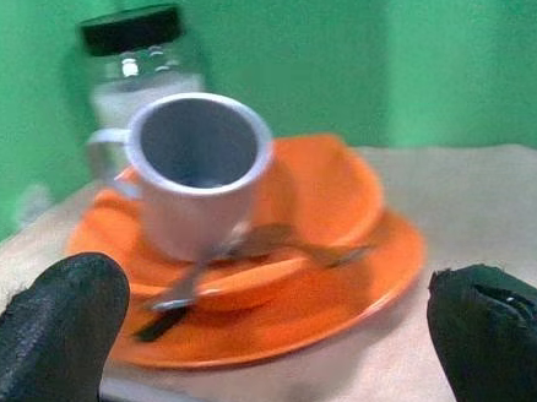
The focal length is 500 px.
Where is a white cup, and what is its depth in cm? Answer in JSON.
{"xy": [198, 147], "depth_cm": 30.9}
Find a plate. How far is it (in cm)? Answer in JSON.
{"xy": [327, 300], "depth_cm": 27.8}
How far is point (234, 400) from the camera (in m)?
0.251
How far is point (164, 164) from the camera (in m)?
0.302
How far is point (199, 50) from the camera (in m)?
0.490
